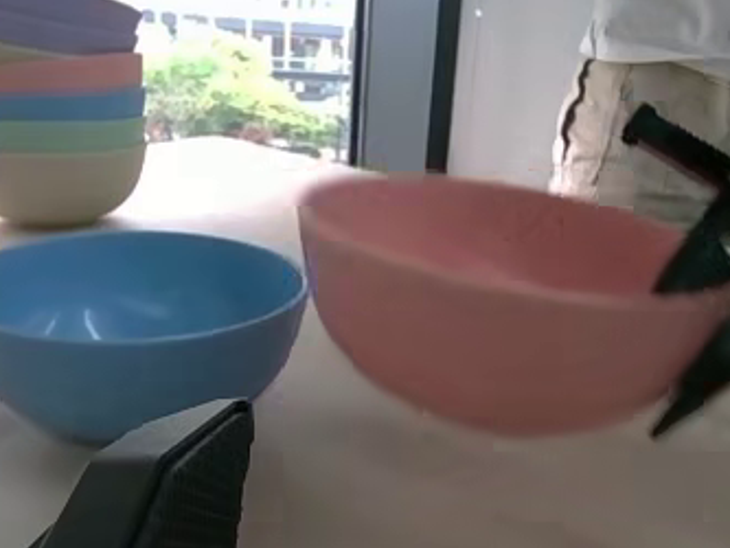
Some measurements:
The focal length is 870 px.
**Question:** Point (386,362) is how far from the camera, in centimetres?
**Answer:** 25.0cm

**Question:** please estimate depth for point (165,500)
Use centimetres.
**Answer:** 7.3cm

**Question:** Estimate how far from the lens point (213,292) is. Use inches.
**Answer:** 15.4in

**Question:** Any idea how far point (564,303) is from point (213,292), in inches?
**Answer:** 8.3in

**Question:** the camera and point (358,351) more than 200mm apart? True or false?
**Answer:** true

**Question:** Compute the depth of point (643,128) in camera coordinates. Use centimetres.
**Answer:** 29.7cm

